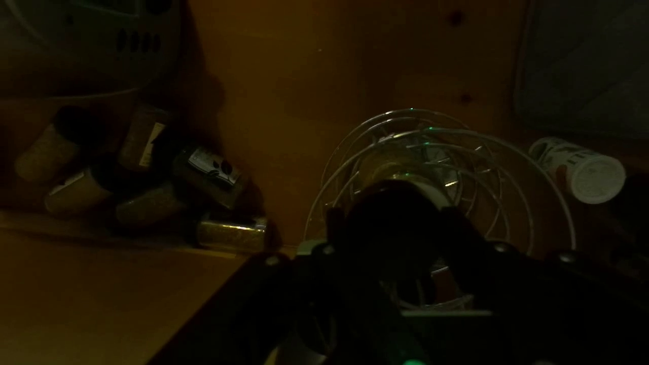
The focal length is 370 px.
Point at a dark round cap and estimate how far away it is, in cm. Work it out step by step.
Position in the image: (77, 123)
Edges: (71, 141), (88, 110)
Span in the image = √((88 - 71)² + (141 - 110)²) = 35 px
Real span ≈ 4.0 cm
Depth = focal length · real span / span in the image = 370 · 4.0 / 35 = 42.3 cm
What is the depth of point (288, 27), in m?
0.370
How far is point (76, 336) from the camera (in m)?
0.300
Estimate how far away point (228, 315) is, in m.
0.093
